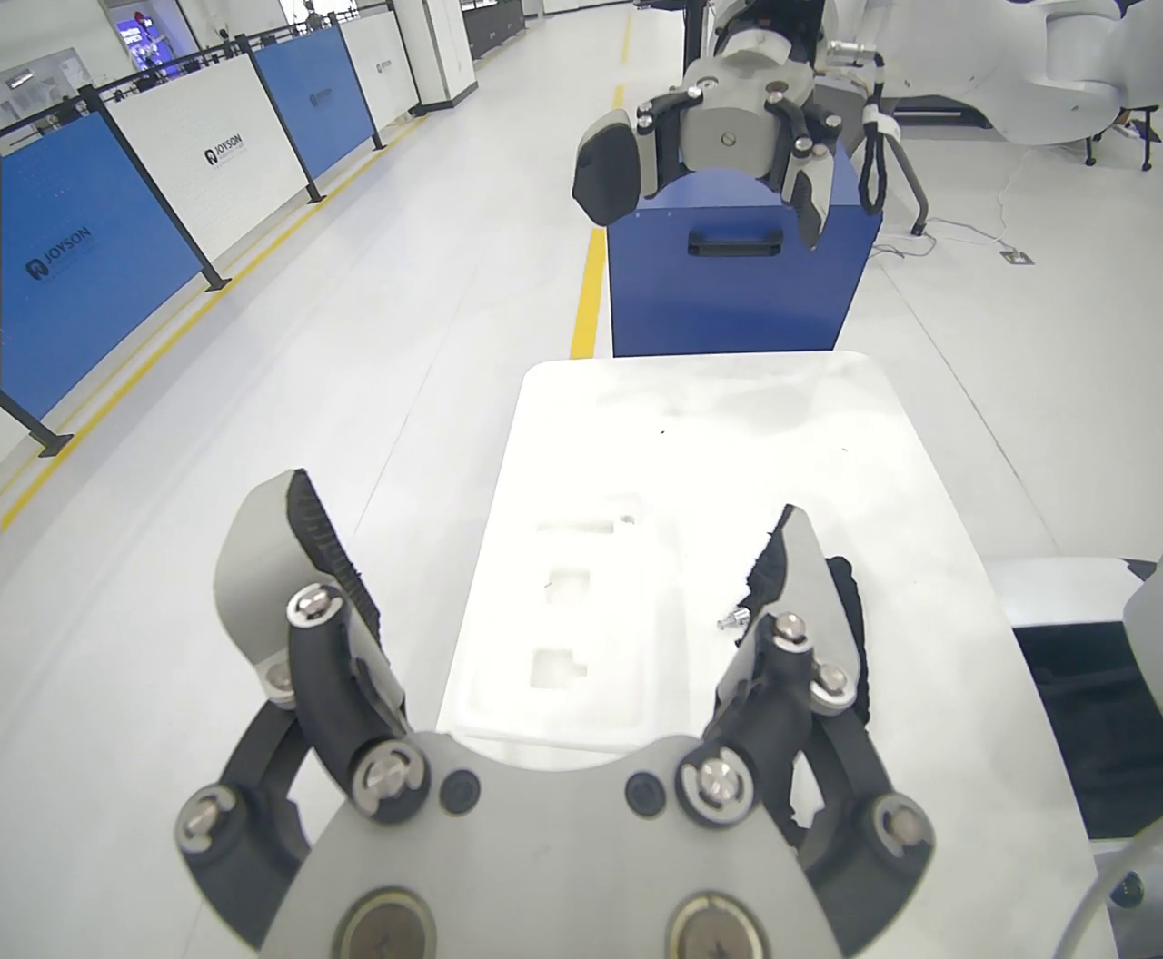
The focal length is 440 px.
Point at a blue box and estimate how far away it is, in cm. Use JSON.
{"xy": [672, 301], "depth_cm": 77.1}
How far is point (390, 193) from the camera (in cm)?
330.5
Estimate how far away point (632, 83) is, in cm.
425.5
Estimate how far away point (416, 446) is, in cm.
159.9
